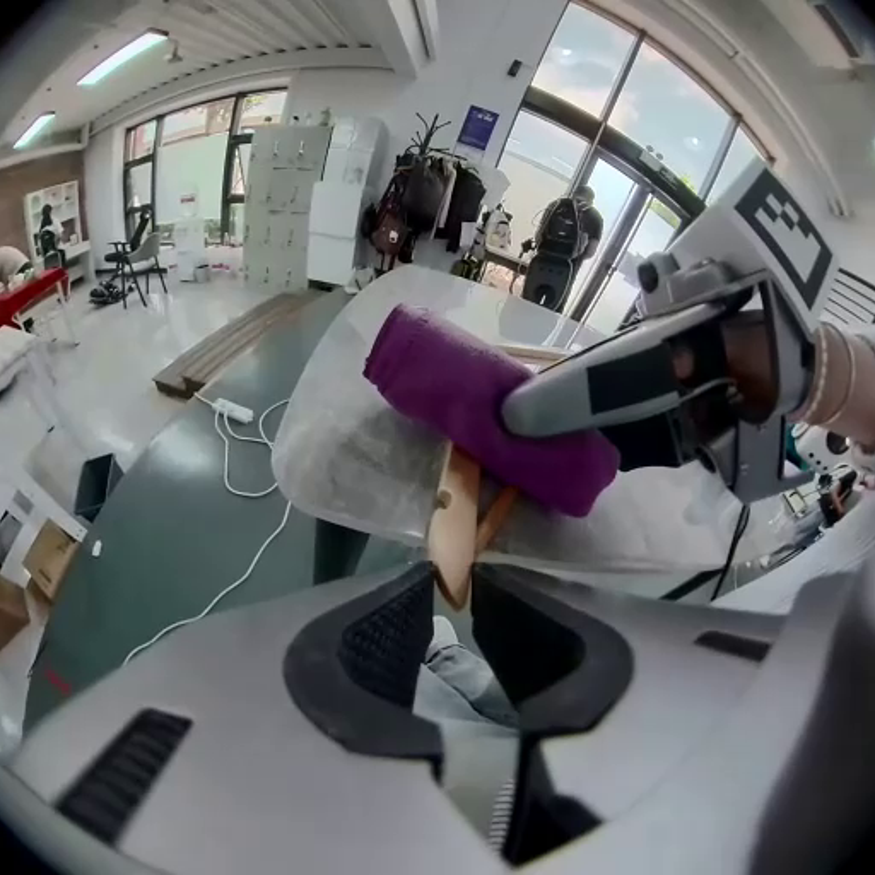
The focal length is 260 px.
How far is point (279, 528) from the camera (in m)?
0.72
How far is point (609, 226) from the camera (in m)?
2.40
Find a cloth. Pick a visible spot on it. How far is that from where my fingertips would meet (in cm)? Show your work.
Where the fingertips would meet: pixel (466, 555), depth: about 11.0 cm
Cloth: pixel (487, 426), depth: about 12.5 cm
Forward = object depth - fingertip depth = 12.5 - 11.0 = 1.5 cm
Right of the fingertips: about 1.1 cm
Down from the fingertips: about -5.9 cm
Total distance = sqrt(forward^2 + right^2 + down^2) = sqrt(1.5^2 + 1.1^2 + (-5.9)^2) = 6.2 cm
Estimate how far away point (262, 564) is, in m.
0.63
